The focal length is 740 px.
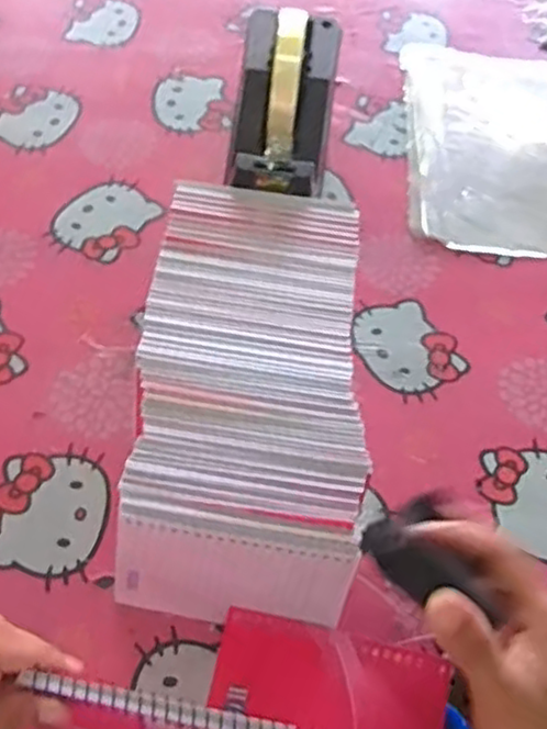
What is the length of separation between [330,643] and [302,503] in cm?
8.8

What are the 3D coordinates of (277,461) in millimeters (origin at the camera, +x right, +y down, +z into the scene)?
(2, 56, 429)

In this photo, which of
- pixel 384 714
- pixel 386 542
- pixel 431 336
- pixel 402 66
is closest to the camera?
pixel 386 542

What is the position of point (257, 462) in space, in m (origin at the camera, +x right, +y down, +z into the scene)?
(-0.009, 0.056, 0.427)

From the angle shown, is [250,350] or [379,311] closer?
[250,350]

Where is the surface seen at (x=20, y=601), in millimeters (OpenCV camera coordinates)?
(-152, 142, 443)

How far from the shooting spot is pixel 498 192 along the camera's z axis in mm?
653

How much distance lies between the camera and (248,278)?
49.3cm

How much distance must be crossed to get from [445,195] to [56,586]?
0.44 m

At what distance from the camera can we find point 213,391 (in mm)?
446

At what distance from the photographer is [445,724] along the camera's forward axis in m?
0.42

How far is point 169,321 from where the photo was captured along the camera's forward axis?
46.8 centimetres

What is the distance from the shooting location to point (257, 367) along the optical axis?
45.9 cm

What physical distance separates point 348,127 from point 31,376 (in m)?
0.37

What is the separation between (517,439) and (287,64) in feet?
1.04

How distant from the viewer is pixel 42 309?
0.55 m

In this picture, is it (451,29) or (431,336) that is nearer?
(431,336)

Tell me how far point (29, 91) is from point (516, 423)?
512 millimetres

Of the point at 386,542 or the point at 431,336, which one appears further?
the point at 431,336

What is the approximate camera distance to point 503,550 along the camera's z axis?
1.157 feet

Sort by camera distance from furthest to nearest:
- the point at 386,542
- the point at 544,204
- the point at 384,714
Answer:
the point at 544,204, the point at 384,714, the point at 386,542

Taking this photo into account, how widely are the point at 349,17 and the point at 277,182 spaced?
34.9 centimetres

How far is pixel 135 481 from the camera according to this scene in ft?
1.34
